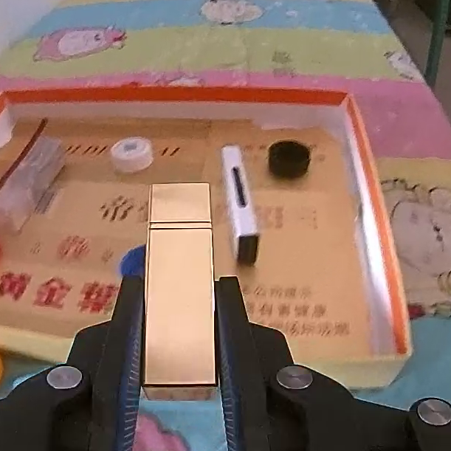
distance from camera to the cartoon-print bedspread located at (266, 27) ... 21 inches
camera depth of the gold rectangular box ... 4 inches
